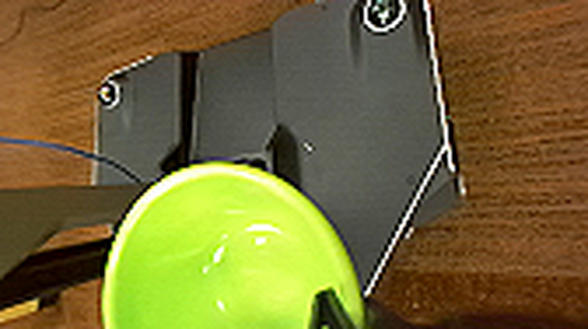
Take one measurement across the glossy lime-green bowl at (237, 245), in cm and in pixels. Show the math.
Real size: about 10.0 cm
Edges: (113, 245), (341, 245)
Size in the image = 341 - 113 = 228 px
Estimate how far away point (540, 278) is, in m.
0.538
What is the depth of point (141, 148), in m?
0.595
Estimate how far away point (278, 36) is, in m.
0.498
